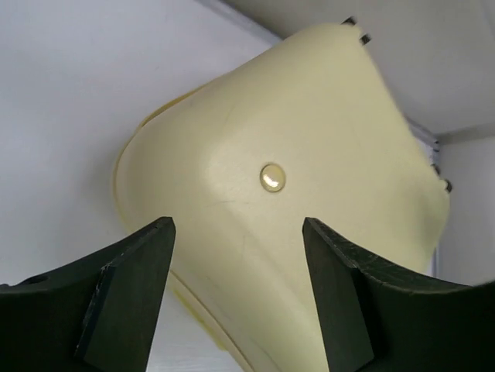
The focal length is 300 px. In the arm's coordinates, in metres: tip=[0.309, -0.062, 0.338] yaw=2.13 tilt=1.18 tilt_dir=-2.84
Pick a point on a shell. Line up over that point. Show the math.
Shell: pixel (325, 116)
Spot straight below the gripper: (126, 247)
Error right in the image ≈ 0.164 m
Error up in the image ≈ 0.137 m
Image right, in the arm's axes = (cos(yaw), sin(yaw)) = (cos(2.13), sin(2.13)) = (-0.531, 0.848)
Image up, in the arm's axes = (-sin(yaw), cos(yaw)) = (-0.848, -0.531)
Move = error right · image right + error up · image up = 0.164 · (-0.531, 0.848) + 0.137 · (-0.848, -0.531) = (-0.203, 0.066) m
Target = tip + move = (0.309, -0.062) + (-0.203, 0.066) = (0.106, 0.004) m
Distance to move = √((-0.203)² + 0.066²) = 0.213 m
Lined up before the move (within 0.02 m)? 0.213 ≥ 0.02, so no
